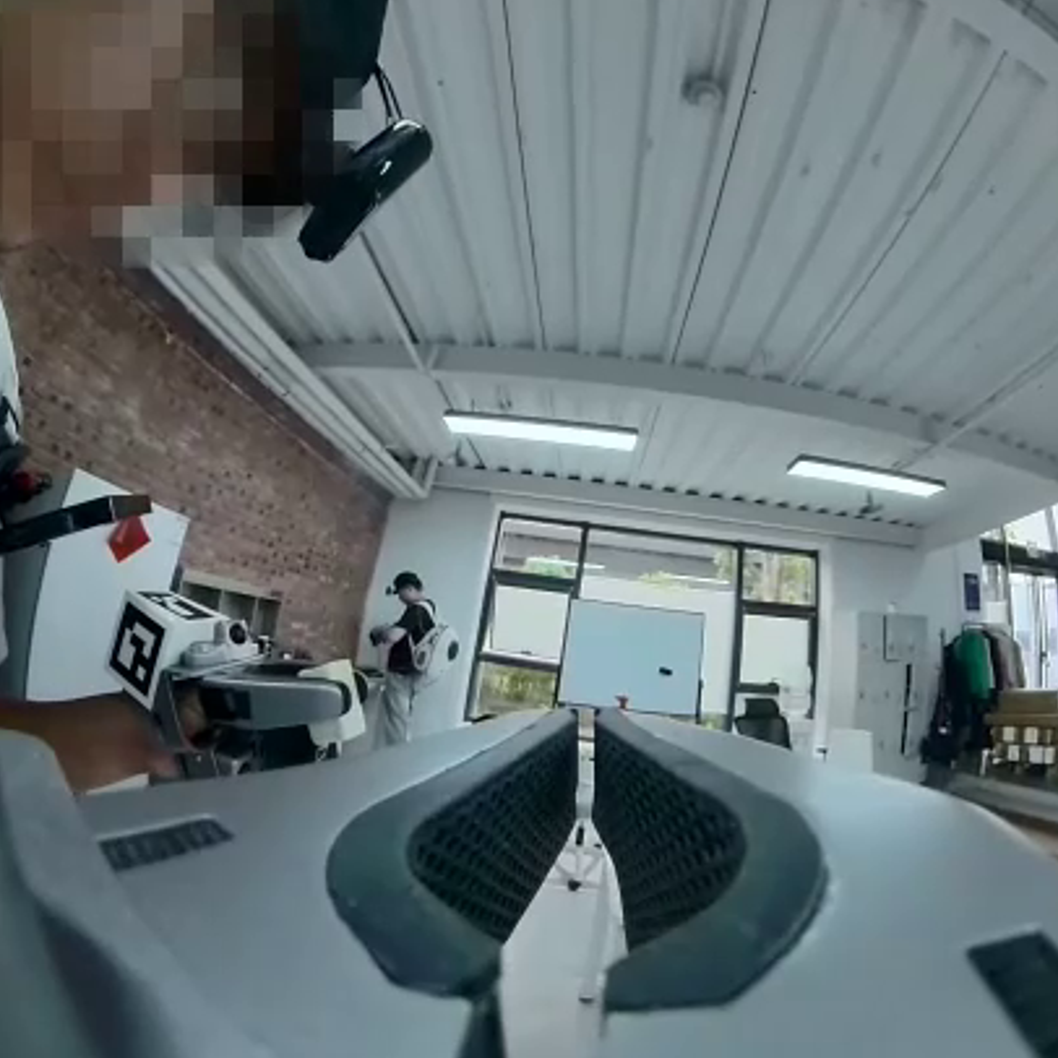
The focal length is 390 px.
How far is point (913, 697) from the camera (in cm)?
291.2
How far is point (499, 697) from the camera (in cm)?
370.2
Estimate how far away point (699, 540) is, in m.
4.138
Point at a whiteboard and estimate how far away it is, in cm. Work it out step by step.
Position in the image: (642, 655)
Edge pixels: (564, 651), (702, 667)
Size in pixels = √((702 - 564)² + (667 - 651)²) = 139 px
True size ≈ 117.6 cm
Distance = focal length × true size / size in pixels = 390 × 117.6 / 139 = 330.0 cm
